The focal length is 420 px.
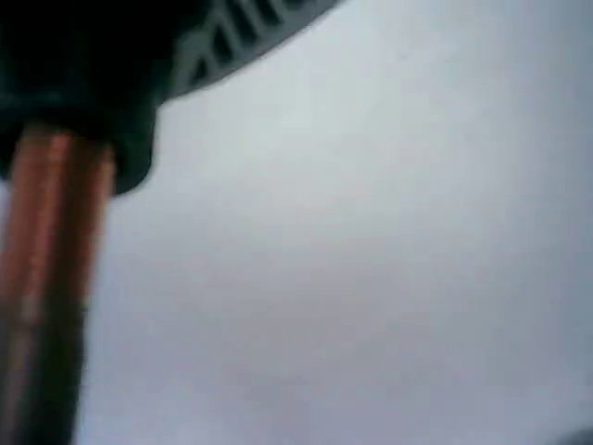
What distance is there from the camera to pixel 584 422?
184 mm

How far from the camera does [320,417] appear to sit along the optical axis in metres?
0.196

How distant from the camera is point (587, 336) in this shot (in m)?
0.203

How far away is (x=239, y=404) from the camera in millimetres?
197

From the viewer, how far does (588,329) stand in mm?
204

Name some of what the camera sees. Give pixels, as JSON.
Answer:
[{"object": "copper rod", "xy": [46, 279]}]
